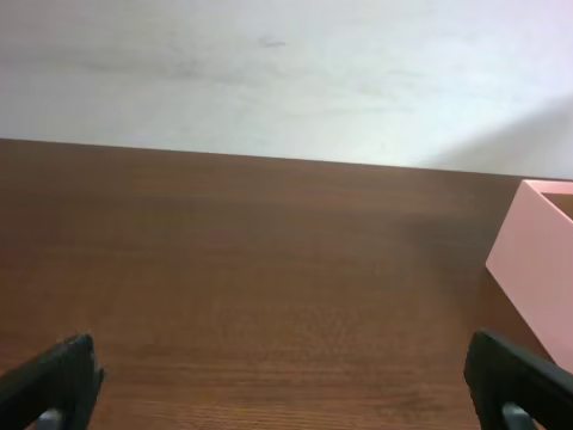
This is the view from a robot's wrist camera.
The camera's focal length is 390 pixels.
Depth ordering question: the spot at 55,99 in front of the spot at 88,370 relative to the camera?
A: No
B: Yes
A
Can you tell how far the pale wall at 285,60 is from the camera?
A: 55.0 centimetres
B: 94.8 centimetres
C: 31.9 centimetres
A
distance from camera to the spot at 170,47?
A: 54.5 centimetres
B: 78.5 centimetres
A
Find the real distance, not the image one, between the spot at 55,99 and the pale wall at 285,60.
A: 64.6 centimetres
B: 35.6 centimetres
B
i need the depth for the spot at 554,169
A: 29.3 centimetres
B: 62.7 centimetres
B
In this picture, how far from the camera is the spot at 504,160?
A: 147.9 centimetres
B: 62.2 centimetres
C: 228.0 centimetres
D: 95.9 centimetres
B
